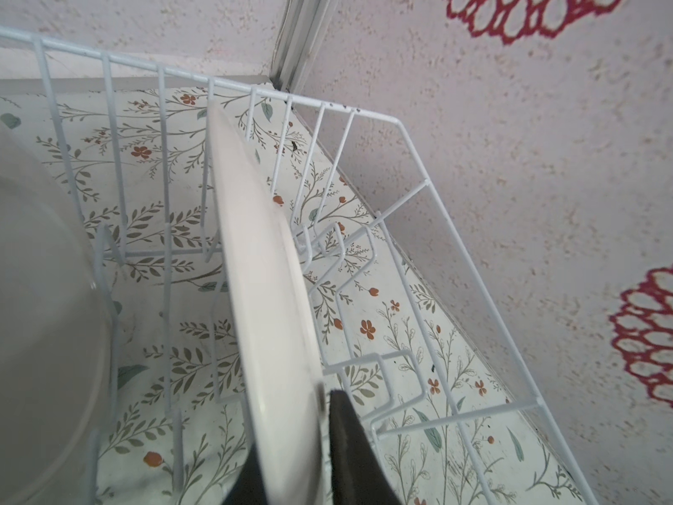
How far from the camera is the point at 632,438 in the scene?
323 mm

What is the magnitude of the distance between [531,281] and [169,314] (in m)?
0.361

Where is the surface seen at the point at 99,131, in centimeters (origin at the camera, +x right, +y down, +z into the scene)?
(-21.1, -10.0, 23.0)

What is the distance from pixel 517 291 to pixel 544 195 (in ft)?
0.347

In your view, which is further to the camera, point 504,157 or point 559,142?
point 504,157

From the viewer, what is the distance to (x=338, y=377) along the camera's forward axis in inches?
9.23

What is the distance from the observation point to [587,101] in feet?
0.833

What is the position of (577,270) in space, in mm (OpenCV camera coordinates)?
(236, 16, 302)

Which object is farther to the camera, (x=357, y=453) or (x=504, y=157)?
(x=504, y=157)

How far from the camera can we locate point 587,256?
0.293m

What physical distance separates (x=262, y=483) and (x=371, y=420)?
19.4 cm

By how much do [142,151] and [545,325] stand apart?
45.0cm

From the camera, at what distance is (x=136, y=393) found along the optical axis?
165 millimetres

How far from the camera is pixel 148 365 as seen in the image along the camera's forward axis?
0.173 m

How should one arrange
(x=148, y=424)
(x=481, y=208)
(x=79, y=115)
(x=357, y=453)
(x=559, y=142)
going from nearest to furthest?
(x=357, y=453), (x=148, y=424), (x=79, y=115), (x=559, y=142), (x=481, y=208)

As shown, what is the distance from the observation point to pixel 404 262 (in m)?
0.341

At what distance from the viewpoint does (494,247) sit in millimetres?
345

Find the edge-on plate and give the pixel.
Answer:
(261, 285)
